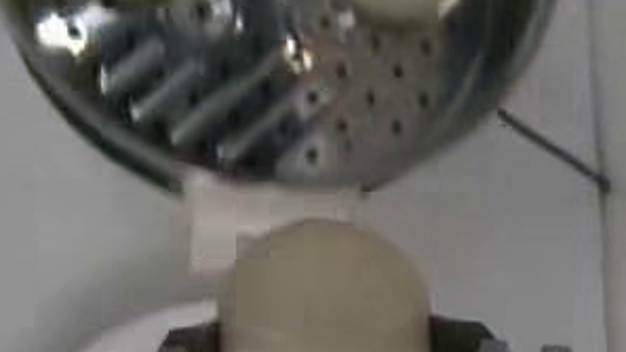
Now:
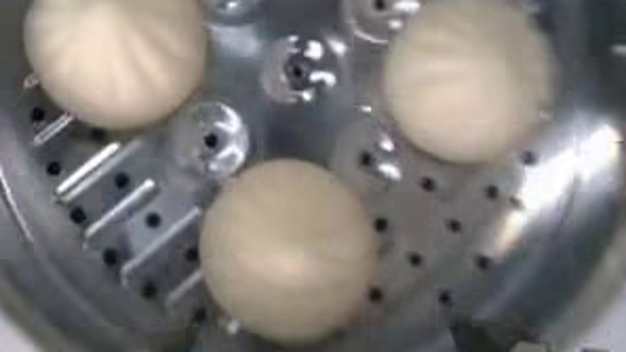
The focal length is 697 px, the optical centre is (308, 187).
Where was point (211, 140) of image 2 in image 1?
[202, 8]
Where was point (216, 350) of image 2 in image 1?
[217, 171]
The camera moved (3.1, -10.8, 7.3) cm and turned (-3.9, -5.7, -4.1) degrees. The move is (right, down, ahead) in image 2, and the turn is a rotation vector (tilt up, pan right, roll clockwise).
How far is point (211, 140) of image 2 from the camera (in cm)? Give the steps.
Match in image 1: (202, 8)
Lens distortion: small
Without the rotation = (202, 8) rotated by (3.9, 5.7, 4.1) degrees = (286, -46)
Shift in y = -46 - 140 = -186 px
Pixels from centre = -46 - 187 = -233 px
Depth = (focal length × move down - pixels from centre × move ahead) / shift = (697 × (-10.8) - (-233) × 7.3) / (-186) = (-7527.6 - (-1700.9)) / (-186) = -5826.7 / (-186) = 31.3 cm
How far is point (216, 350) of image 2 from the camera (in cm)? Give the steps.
Match in image 1: (217, 171)
Lens distortion: small
Without the rotation = (217, 171) rotated by (3.9, 5.7, 4.1) degrees = (290, 120)
Shift in y = 120 - 350 = -230 px
Pixels from centre = 120 - 187 = -67 px
Depth = (focal length × move down - pixels from centre × move ahead) / shift = (697 × (-10.8) - (-67) × 7.3) / (-230) = (-7527.6 - (-489.1)) / (-230) = -7038.5 / (-230) = 30.6 cm
